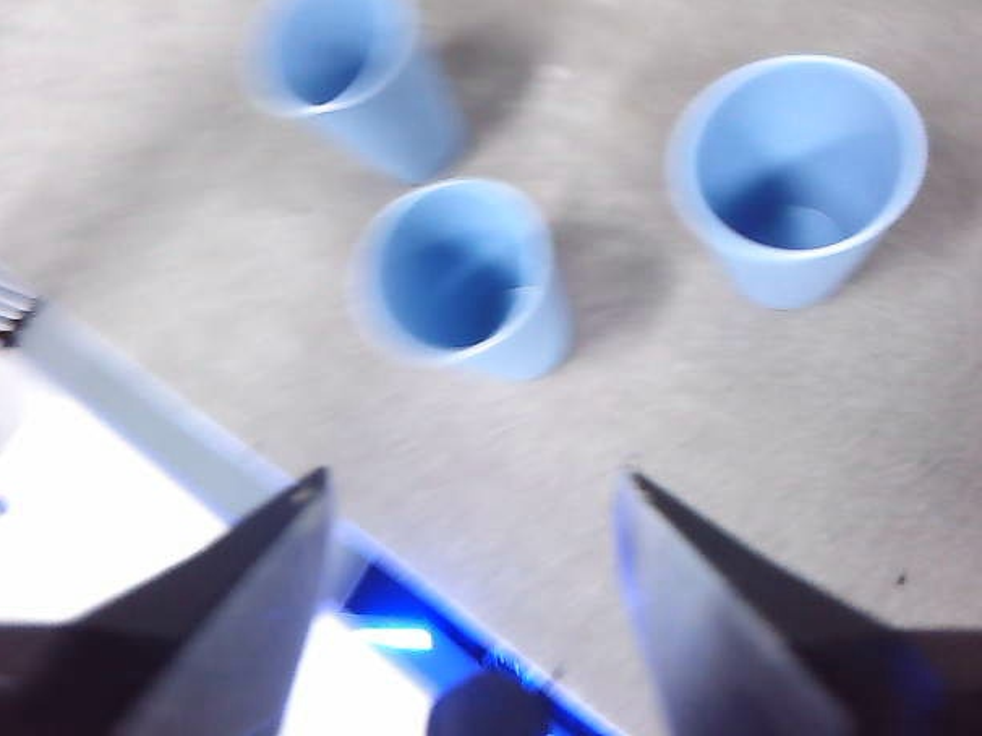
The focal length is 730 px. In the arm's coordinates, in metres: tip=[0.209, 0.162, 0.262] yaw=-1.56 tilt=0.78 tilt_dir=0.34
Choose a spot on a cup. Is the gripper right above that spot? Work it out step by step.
Cup: at (457, 278)
Going straight down, the gripper lands at: (626, 570)
Error right in the picture ≈ -0.073 m
Error up in the picture ≈ 0.147 m
Picture right, in the arm's axes = (cos(yaw), sin(yaw)) = (cos(-1.56), sin(-1.56)) = (0.011, -1.000)
Picture up, in the arm's axes = (-sin(yaw), cos(yaw)) = (1.000, 0.011)
Move = error right * picture right + error up * picture up = -0.073 * (0.011, -1.000) + 0.147 * (1.000, 0.011) = (0.146, 0.075) m
Goal = tip + move = (0.209, 0.162) + (0.146, 0.075) = (0.355, 0.237) m
Length of the move = sqrt(0.146^2 + 0.075^2) = 0.164 m
Lined up (within 0.02 m)? 0.164 >= 0.02, so no
